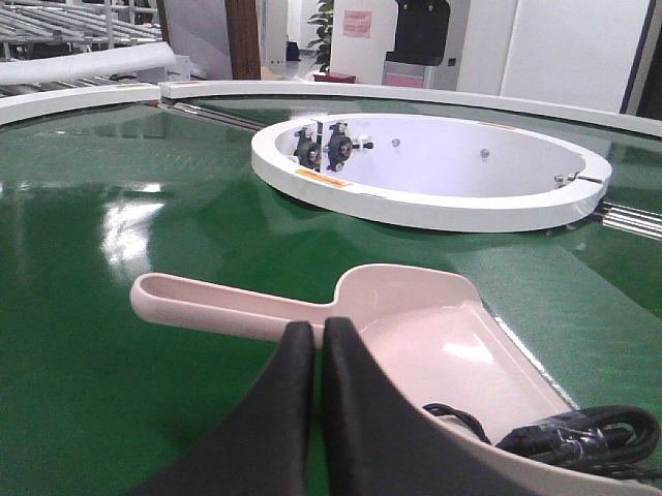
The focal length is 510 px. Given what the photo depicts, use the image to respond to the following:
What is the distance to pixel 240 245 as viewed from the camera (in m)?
0.556

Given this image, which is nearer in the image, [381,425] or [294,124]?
[381,425]

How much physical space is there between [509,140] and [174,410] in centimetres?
94.0

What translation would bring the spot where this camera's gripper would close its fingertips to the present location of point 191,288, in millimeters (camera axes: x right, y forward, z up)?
(-73, 180, -7)

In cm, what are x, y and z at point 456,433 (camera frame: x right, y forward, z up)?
(7.2, 26.1, -10.6)

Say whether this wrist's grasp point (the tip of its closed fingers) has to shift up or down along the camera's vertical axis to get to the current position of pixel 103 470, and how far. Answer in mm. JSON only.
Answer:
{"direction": "down", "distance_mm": 102}

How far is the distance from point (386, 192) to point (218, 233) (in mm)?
212

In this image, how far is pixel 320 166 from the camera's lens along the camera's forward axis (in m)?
1.076

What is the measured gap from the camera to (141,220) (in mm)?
600

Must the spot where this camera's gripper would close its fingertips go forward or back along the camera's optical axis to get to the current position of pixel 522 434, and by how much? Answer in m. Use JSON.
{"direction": "forward", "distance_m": 0.171}

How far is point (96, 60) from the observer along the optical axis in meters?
1.643

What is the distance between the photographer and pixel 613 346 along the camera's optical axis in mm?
422

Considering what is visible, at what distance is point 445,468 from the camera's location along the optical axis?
63mm

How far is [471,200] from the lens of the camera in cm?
62.7

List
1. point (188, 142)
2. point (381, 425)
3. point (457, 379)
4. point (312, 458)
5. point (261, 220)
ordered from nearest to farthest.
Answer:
point (381, 425), point (312, 458), point (457, 379), point (261, 220), point (188, 142)

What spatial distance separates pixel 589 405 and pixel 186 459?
0.369m

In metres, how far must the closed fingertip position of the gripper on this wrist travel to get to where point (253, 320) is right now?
0.174

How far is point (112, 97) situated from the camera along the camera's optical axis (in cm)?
122.6

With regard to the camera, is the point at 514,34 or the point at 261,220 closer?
the point at 261,220

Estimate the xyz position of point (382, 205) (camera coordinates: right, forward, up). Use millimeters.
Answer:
(81, 622, 25)

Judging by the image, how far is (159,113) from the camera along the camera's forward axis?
1196 millimetres

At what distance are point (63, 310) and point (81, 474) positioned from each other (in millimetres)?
175

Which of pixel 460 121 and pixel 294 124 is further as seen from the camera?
pixel 460 121

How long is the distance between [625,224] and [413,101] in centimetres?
107.2

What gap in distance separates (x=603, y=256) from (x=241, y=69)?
1.626m

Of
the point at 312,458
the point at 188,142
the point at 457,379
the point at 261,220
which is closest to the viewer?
the point at 312,458

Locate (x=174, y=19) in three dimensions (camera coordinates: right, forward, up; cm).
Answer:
(-57.1, 208.1, 83.7)
